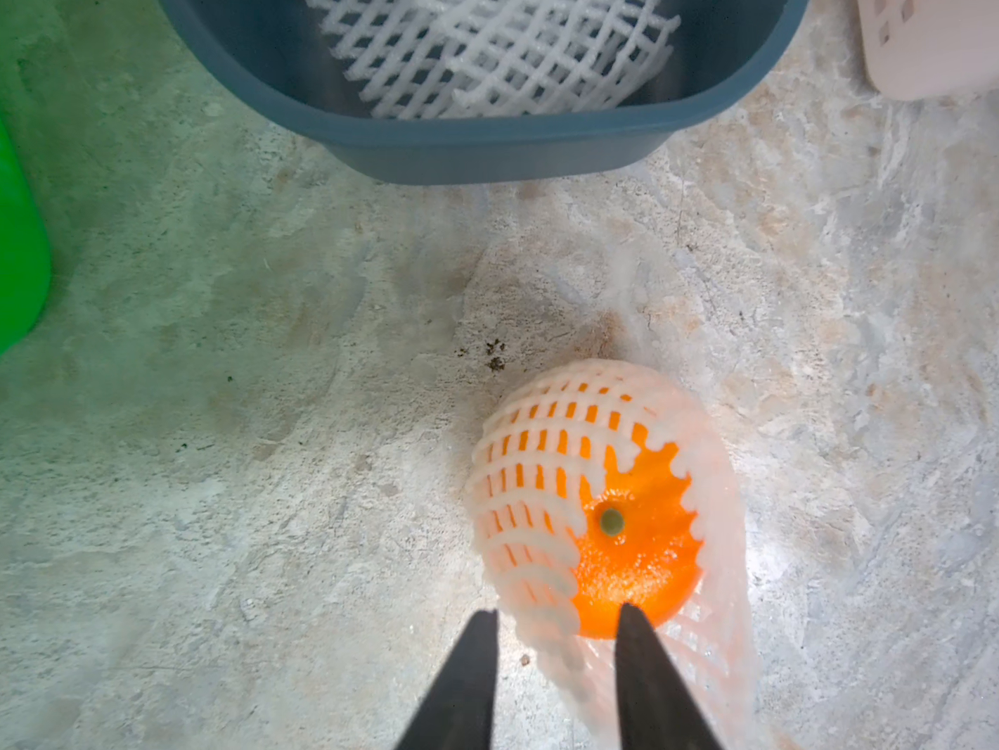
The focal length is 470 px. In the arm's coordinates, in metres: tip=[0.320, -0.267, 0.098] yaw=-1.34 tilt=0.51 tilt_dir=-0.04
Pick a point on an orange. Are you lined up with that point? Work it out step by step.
Orange: pixel (640, 549)
Going straight down, the gripper lands at: (547, 573)
Error right in the image: about 0.025 m
Error up in the image: about 0.004 m
Image right, in the arm's axes = (cos(yaw), sin(yaw)) = (cos(-1.34), sin(-1.34)) = (0.229, -0.973)
Image up, in the arm's axes = (-sin(yaw), cos(yaw)) = (0.973, 0.229)
Move = error right * image right + error up * image up = 0.025 * (0.229, -0.973) + 0.004 * (0.973, 0.229) = (0.010, -0.023) m
New position = tip + move = (0.320, -0.267) + (0.010, -0.023) = (0.330, -0.290) m
Distance to move = sqrt(0.010^2 + (-0.023)^2) = 0.025 m
Lined up (within 0.02 m)? 0.025 >= 0.02, so no
